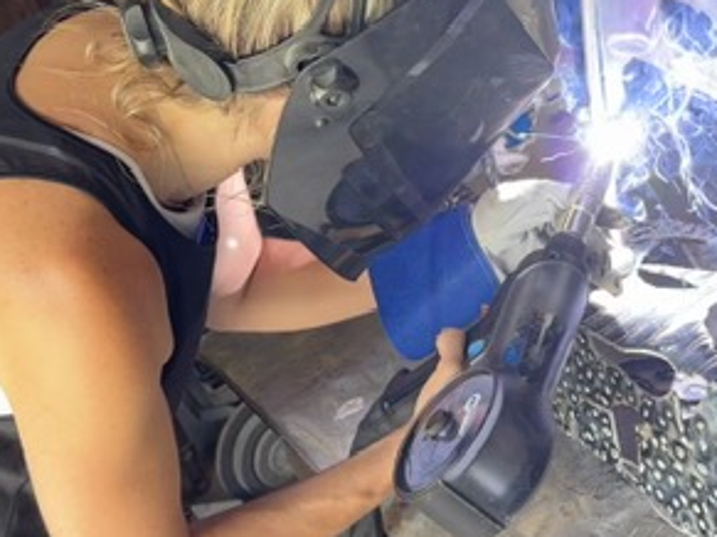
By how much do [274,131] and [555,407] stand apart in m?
0.65

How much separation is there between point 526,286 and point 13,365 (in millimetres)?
612

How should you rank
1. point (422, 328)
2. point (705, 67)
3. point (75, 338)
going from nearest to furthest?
point (75, 338)
point (422, 328)
point (705, 67)

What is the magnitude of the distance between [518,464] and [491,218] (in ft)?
1.74

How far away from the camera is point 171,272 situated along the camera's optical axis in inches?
54.7

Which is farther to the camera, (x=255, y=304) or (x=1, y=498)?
(x=255, y=304)

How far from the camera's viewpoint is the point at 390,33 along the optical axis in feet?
4.03

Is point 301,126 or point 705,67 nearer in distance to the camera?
point 301,126

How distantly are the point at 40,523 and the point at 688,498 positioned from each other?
0.85 meters

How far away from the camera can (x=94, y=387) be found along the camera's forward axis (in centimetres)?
119

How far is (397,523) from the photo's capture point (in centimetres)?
174

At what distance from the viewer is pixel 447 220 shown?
1.77 meters

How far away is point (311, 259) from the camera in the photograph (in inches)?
82.5

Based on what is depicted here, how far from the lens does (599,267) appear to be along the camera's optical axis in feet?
5.06

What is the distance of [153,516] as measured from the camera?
4.23ft

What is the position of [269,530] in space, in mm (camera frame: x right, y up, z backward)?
(-113, -338, -1471)

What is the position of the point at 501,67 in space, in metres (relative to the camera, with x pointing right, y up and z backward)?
(0.17, 0.24, -1.33)

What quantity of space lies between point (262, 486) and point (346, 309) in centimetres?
137

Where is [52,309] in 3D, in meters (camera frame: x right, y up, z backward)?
(-0.31, -0.04, -1.17)

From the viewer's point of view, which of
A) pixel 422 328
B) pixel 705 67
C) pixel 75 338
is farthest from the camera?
pixel 705 67

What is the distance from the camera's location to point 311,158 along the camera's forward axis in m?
1.31

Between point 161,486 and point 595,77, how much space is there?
91cm

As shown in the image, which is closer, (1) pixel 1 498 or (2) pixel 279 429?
(1) pixel 1 498
